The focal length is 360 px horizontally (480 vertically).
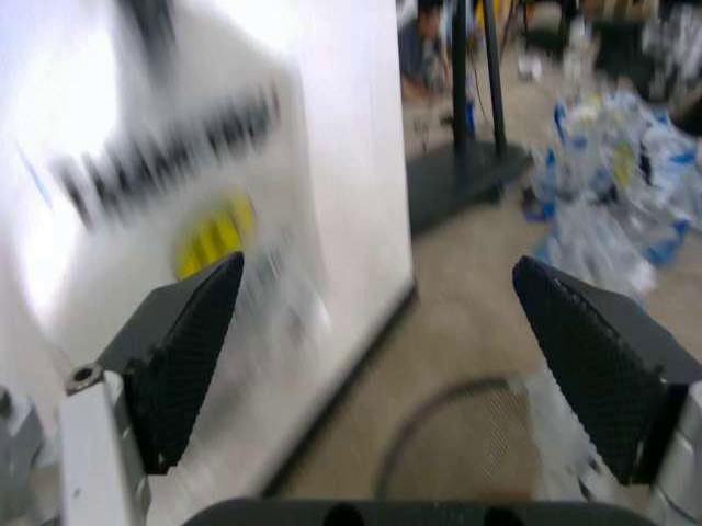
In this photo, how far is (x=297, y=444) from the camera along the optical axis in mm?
627

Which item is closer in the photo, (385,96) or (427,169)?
(385,96)

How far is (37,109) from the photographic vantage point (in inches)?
10.20

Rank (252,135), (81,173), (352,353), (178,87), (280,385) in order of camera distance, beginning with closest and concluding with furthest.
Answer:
1. (81,173)
2. (178,87)
3. (252,135)
4. (280,385)
5. (352,353)

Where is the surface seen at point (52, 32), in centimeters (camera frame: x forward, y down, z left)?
(26.7, -13.4, 22.5)

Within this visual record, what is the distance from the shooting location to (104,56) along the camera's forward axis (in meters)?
0.284

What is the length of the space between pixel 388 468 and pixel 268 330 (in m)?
0.280

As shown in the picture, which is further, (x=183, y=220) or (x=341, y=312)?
(x=341, y=312)

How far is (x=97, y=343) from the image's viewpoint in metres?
0.294

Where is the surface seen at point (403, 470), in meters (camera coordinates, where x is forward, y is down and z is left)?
(0.574, 0.245, -0.087)

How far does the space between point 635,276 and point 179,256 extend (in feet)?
2.901

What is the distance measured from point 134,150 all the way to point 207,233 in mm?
97

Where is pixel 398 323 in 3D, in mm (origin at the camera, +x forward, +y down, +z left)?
(802, 94, -112)

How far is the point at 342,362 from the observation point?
72.5 cm

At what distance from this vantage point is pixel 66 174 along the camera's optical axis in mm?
267

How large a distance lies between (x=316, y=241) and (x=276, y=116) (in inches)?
6.58

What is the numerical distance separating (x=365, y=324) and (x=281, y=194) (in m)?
0.357

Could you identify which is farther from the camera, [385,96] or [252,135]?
[385,96]

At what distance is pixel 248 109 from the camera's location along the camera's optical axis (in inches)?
16.73

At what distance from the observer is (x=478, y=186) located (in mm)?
1169

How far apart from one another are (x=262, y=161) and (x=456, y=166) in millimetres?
983

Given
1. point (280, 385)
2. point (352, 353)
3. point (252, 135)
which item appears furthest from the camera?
point (352, 353)

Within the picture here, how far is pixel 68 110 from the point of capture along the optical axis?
0.267 m
